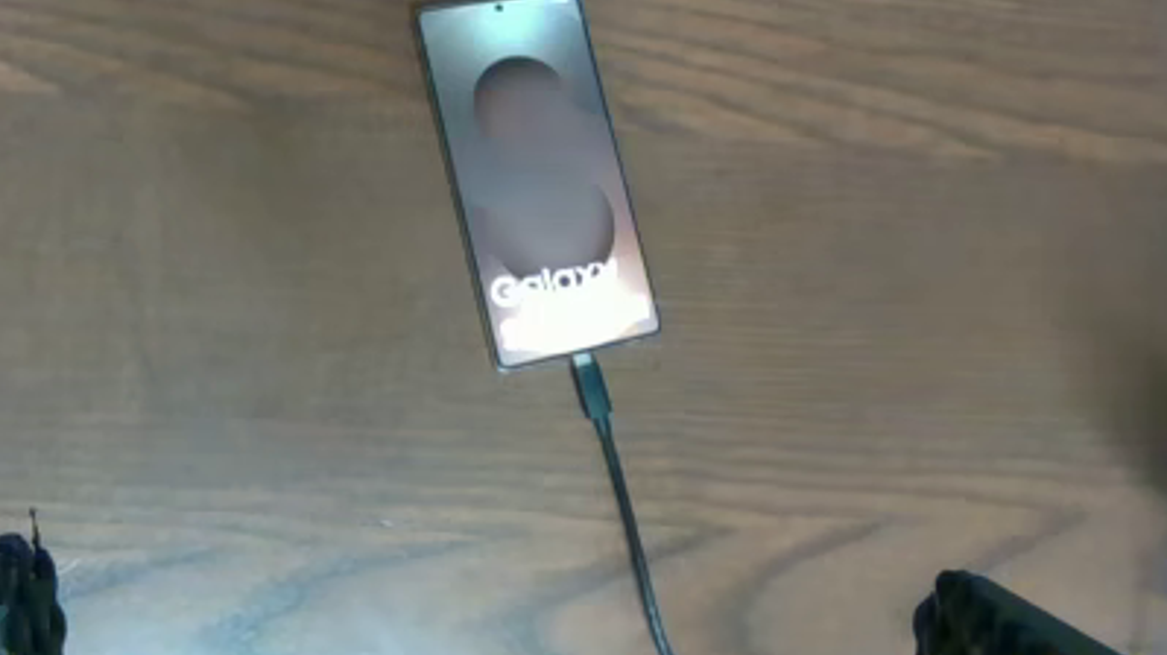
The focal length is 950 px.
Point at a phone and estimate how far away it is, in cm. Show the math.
Location: (527, 130)
Edge pixels: (455, 189), (614, 151)
Size in the image = √((614 − 455)² + (189 − 151)²) = 163 px
Actual size ≈ 7.4 cm
Depth = focal length × actual size / size in the image = 950 × 7.4 / 163 = 43.1 cm
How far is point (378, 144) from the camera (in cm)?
41.2
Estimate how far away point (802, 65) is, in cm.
46.8
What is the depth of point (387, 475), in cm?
39.2
